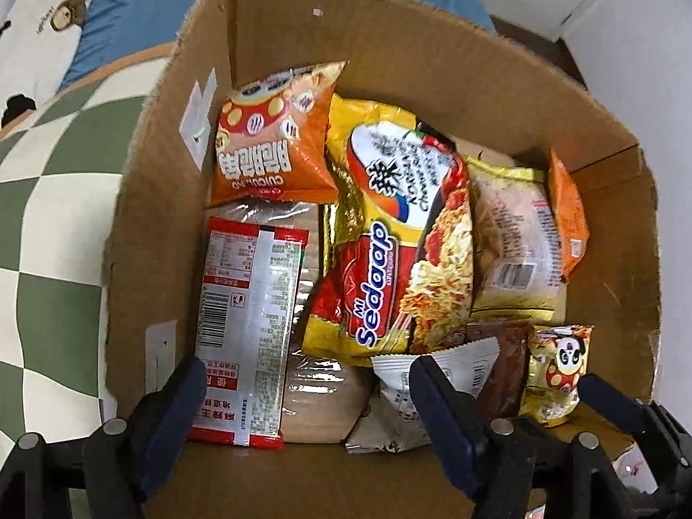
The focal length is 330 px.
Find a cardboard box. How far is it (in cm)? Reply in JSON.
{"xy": [411, 46], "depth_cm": 14.5}
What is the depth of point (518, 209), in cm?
19.5
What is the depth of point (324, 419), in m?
0.19
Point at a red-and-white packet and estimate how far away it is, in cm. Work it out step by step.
Location: (245, 330)
Edge pixels: (197, 328), (288, 339)
Apparent size = sqrt((288 - 197)**2 + (339 - 328)**2) = 92 px
Actual size ~ 5.2 cm
Distance from the camera = focal length * actual size / apparent size = 330 * 5.2 / 92 = 18.7 cm
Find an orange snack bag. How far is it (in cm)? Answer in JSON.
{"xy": [272, 136], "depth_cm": 14.9}
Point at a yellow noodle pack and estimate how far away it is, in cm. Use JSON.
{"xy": [389, 239], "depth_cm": 16.8}
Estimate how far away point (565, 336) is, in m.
0.19
